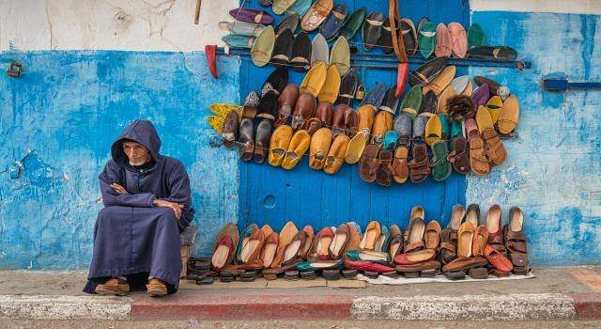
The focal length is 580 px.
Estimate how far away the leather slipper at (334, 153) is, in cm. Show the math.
Opposite edges: (343, 133), (330, 174)
Actual size parallel to the image plane ≈ 35.9 cm
Size in the image = √((343 - 330)² + (174 - 133)²) = 43 px
Distance from the camera = focal length × actual size / size in the image = 580 × 35.9 / 43 = 484.2 cm
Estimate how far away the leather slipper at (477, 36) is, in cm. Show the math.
Opposite edges: (476, 23), (476, 46)
Actual size parallel to the image plane ≈ 19.5 cm
Size in the image = 46 - 23 = 23 px
Distance from the camera = focal length × actual size / size in the image = 580 × 19.5 / 23 = 491.7 cm
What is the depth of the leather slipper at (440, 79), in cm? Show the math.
Opposite edges: (423, 93), (455, 66)
Actual size parallel to the image plane ≈ 35.7 cm
Size in the image = √((455 - 423)² + (93 - 66)²) = 42 px
Distance from the camera = focal length × actual size / size in the image = 580 × 35.7 / 42 = 493.0 cm
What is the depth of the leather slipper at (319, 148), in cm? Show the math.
Opposite edges: (325, 127), (311, 169)
Actual size parallel to the image plane ≈ 36.2 cm
Size in the image = √((325 - 311)² + (169 - 127)²) = 44 px
Distance from the camera = focal length × actual size / size in the image = 580 × 36.2 / 44 = 477.2 cm
